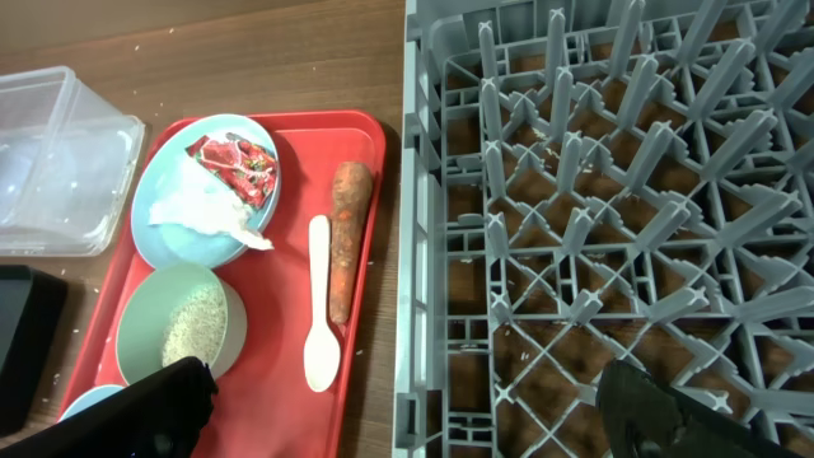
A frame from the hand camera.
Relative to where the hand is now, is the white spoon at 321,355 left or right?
left
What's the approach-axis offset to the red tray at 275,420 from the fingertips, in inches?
7.0
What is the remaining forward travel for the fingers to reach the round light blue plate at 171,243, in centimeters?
32.3
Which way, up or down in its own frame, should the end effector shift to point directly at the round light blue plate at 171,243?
down
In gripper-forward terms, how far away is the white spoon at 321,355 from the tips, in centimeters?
20.2
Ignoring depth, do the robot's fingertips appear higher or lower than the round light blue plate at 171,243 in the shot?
Lower
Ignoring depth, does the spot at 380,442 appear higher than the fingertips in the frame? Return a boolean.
False
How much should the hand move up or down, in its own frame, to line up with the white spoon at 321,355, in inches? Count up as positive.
-6.8
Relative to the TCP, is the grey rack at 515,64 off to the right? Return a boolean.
True
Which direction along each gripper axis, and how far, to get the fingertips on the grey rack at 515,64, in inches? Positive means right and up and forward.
(4.1, 2.0, 13.8)
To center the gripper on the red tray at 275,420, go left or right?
left
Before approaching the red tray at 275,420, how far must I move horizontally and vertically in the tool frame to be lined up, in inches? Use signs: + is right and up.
(-4.4, -8.9)
